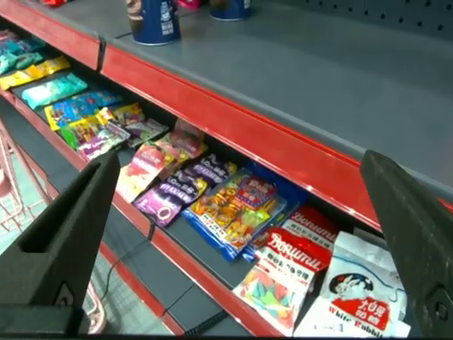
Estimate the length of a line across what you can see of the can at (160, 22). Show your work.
Physical size ~ 5.8 cm
Edge pixels: (130, 22), (178, 22)
Apparent size = 178 - 130 = 48 px
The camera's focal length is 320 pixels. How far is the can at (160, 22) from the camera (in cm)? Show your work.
Depth = focal length * physical size / apparent size = 320 * 5.8 / 48 = 38.7 cm
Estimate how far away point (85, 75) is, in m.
1.260
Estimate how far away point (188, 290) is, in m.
1.016
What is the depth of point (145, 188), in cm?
78.2
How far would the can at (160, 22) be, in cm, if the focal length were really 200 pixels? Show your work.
Depth = focal length * physical size / apparent size = 200 * 5.8 / 48 = 24.2 cm
